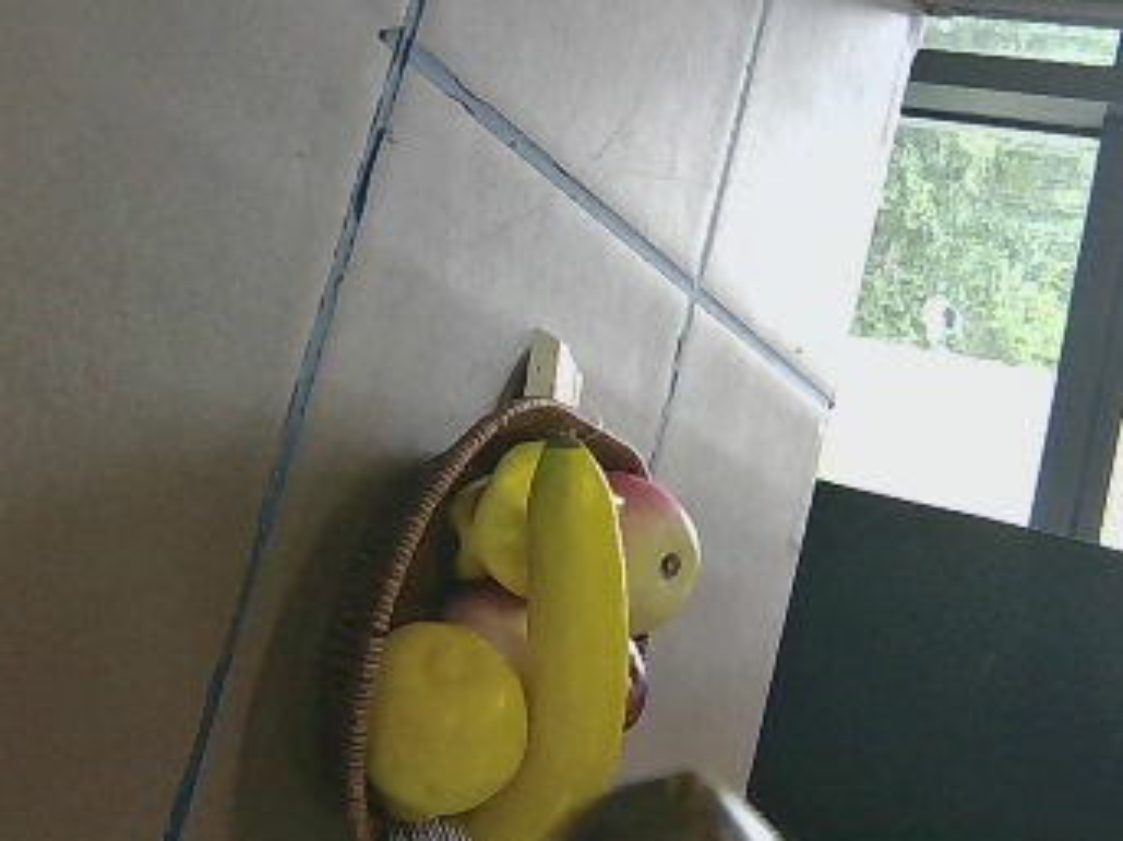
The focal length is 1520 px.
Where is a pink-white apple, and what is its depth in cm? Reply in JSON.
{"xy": [662, 548], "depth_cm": 75.4}
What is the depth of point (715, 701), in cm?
114.6
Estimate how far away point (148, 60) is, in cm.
48.7
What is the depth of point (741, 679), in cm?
120.0
